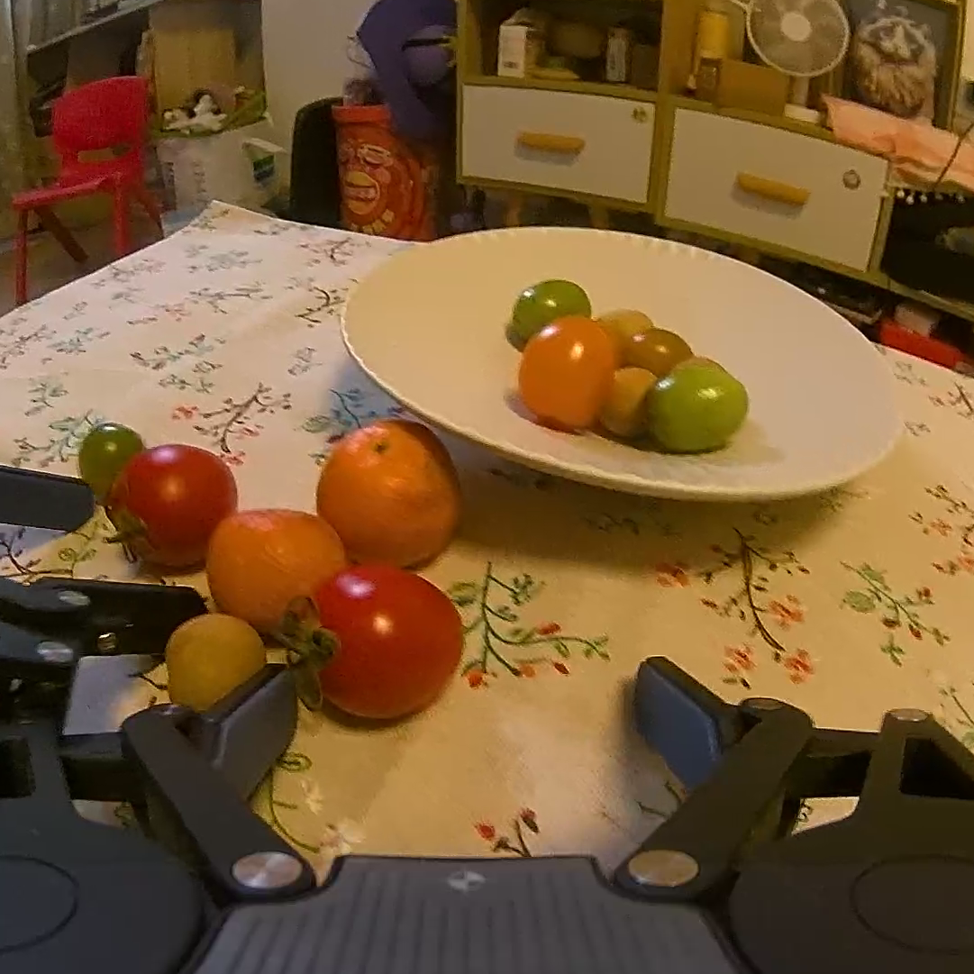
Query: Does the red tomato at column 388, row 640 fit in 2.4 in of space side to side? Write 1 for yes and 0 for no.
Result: 1
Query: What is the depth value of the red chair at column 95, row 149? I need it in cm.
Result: 131.4 cm
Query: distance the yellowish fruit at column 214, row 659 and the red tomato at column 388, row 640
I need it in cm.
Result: 3.8 cm
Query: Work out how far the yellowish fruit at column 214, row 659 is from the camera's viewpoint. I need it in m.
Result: 0.136 m
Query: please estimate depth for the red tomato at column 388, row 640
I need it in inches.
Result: 5.5 in
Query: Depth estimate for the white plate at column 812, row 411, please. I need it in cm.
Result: 22.4 cm
